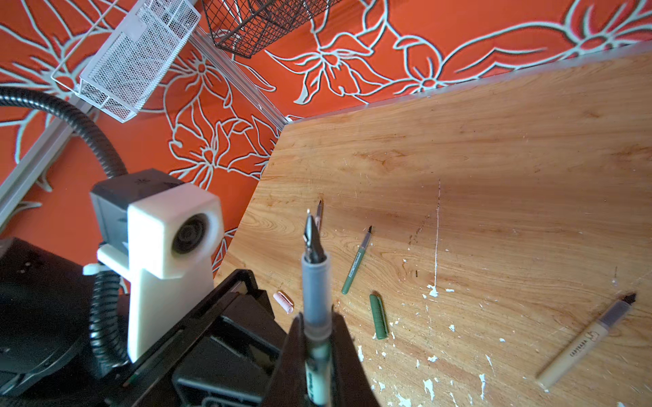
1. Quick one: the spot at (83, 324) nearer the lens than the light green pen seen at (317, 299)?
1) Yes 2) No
2)
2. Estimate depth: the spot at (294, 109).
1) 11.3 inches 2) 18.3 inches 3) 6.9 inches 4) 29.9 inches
4)
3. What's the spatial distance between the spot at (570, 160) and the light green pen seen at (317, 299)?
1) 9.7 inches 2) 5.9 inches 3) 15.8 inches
3)
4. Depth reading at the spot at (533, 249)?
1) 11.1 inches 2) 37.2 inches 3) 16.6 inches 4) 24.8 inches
1)
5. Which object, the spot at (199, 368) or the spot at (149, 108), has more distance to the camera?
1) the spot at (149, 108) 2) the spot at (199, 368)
1)
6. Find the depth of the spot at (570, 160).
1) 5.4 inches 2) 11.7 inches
2)
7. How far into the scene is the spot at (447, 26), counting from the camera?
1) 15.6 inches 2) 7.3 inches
1)
